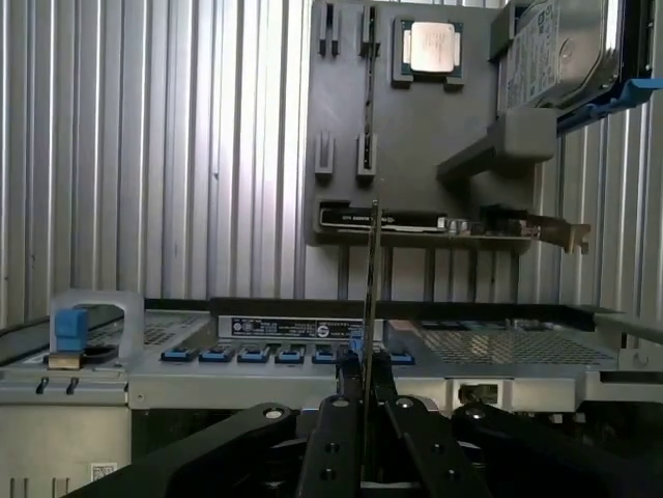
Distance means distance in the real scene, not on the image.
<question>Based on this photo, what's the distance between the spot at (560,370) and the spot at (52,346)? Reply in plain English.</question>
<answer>Measured point to point, the spot at (560,370) and the spot at (52,346) are 26.8 cm apart.</answer>
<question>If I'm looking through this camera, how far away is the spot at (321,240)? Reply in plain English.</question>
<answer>Seen from the camera, the spot at (321,240) lies at a depth of 36.5 cm.</answer>
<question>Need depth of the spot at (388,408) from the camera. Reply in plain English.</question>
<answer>The spot at (388,408) is at a depth of 10.9 cm.</answer>
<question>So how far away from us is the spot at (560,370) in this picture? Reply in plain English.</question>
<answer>The camera's distance to the spot at (560,370) comes out to 21.9 cm.</answer>
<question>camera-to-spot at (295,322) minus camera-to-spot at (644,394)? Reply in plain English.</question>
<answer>The offset in depth of the spot at (295,322) relative to the spot at (644,394) is 12.6 cm.</answer>
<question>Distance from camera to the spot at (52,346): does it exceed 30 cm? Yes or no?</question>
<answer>no</answer>
